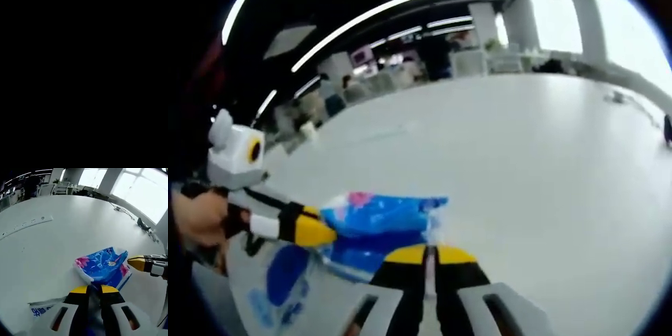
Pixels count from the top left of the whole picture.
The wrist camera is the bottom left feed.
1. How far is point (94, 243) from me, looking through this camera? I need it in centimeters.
22.2 cm.
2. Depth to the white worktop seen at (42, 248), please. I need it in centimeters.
Estimated at 16.8 cm.
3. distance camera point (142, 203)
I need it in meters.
I'd estimate 1.153 m.
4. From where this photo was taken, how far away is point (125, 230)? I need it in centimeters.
Looks like 36.7 cm.
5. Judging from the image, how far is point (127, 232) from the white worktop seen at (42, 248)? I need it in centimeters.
About 40.5 cm, straight-line.
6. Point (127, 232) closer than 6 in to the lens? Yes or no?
No
